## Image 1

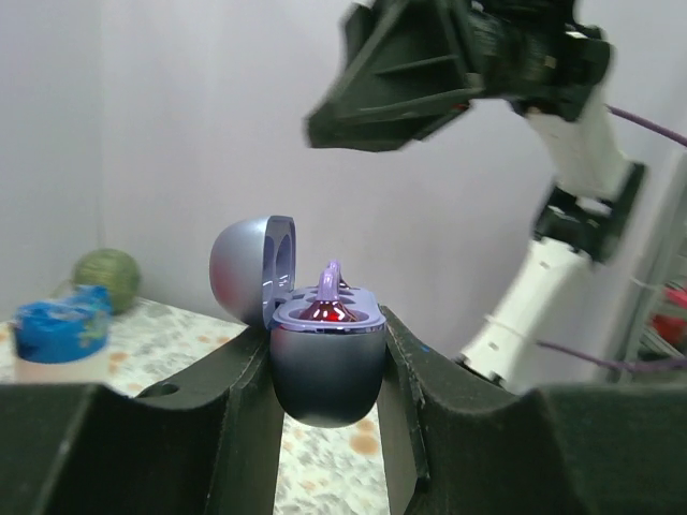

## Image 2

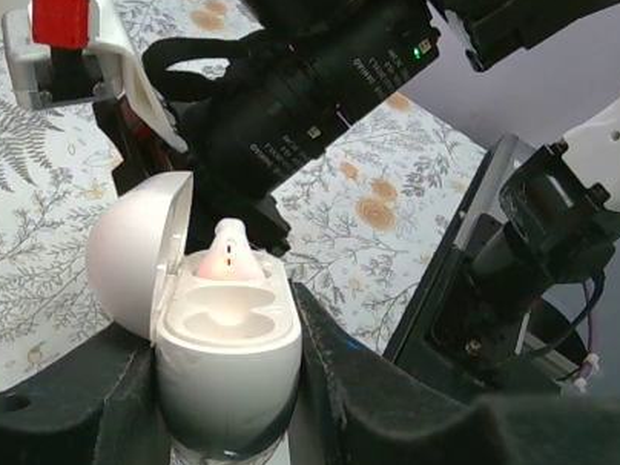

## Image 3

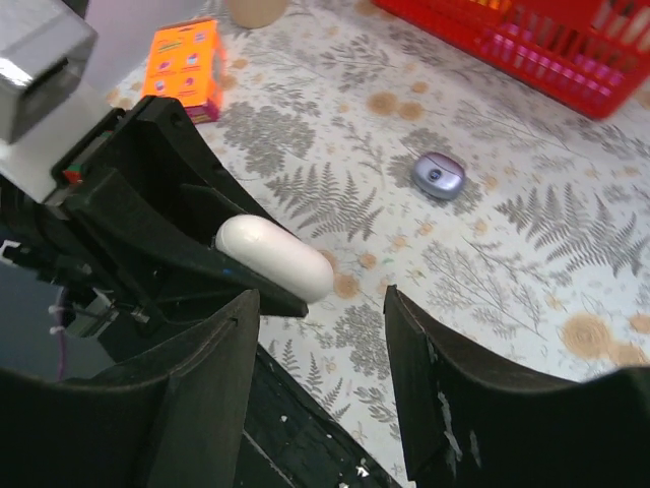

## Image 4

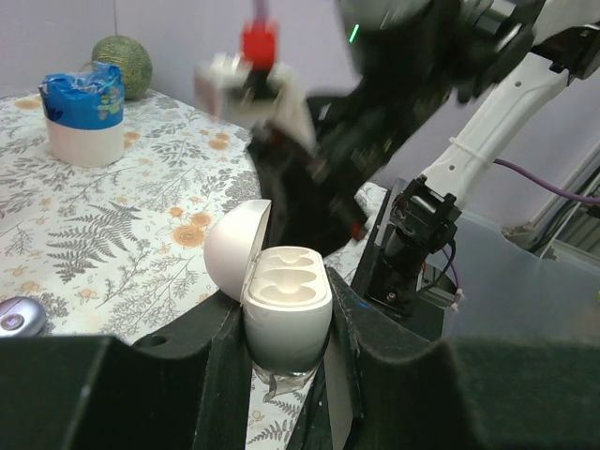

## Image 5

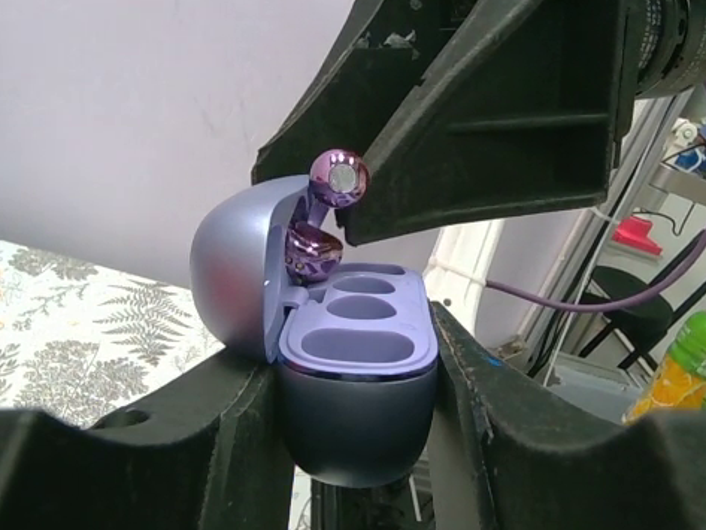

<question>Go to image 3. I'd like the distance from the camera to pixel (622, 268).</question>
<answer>It's about 41.6cm away.</answer>
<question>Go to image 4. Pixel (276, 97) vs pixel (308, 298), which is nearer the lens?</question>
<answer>The nearer one is pixel (308, 298).</answer>
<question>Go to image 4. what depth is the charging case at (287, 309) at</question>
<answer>Looks like 8.9cm.</answer>
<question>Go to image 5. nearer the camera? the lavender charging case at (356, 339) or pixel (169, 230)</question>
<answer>Going with the lavender charging case at (356, 339).</answer>
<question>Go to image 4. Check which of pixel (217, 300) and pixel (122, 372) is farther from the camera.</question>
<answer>It would be pixel (217, 300).</answer>
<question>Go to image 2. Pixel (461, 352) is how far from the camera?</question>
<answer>Depth: 49.1cm.</answer>
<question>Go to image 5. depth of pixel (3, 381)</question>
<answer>It's 49.6cm away.</answer>
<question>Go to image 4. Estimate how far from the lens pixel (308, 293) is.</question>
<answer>10.2cm from the camera.</answer>
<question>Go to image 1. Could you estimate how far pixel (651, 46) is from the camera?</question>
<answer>The depth is 60.4cm.</answer>
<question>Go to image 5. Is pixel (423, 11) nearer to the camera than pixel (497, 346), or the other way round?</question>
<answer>Looks like pixel (423, 11).</answer>
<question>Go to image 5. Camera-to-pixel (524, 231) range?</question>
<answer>It's 76.2cm away.</answer>
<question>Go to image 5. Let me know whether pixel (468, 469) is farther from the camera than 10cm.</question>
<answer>No.</answer>
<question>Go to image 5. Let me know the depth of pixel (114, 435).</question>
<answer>Roughly 6.4cm.</answer>
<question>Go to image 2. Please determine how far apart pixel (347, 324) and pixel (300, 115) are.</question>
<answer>Roughly 24.1cm.</answer>
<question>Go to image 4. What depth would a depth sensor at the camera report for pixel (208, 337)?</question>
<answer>7.7cm.</answer>
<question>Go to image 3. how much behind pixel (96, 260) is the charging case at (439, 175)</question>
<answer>The charging case at (439, 175) sits 26.9cm further back.</answer>
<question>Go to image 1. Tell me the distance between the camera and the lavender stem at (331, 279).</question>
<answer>10.8cm, roughly.</answer>
